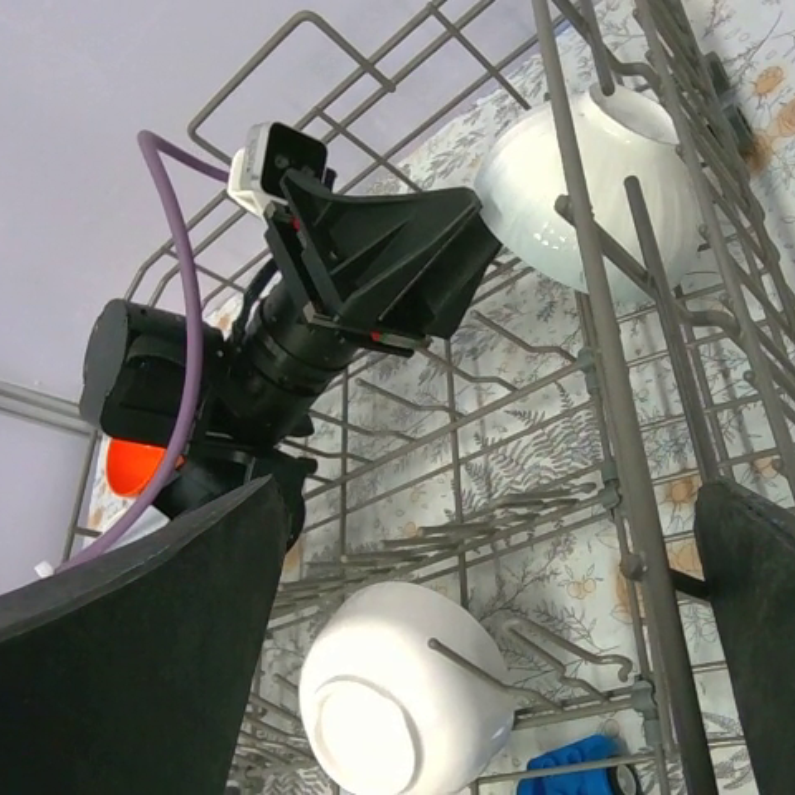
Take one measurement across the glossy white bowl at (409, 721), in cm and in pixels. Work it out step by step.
Physical size ≈ 9.7 cm
Opposite edges: (298, 689), (497, 689)
Size in the image = 497 - 298 = 199 px
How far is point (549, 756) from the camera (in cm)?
37.2
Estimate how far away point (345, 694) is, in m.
0.323
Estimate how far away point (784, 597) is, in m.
0.104
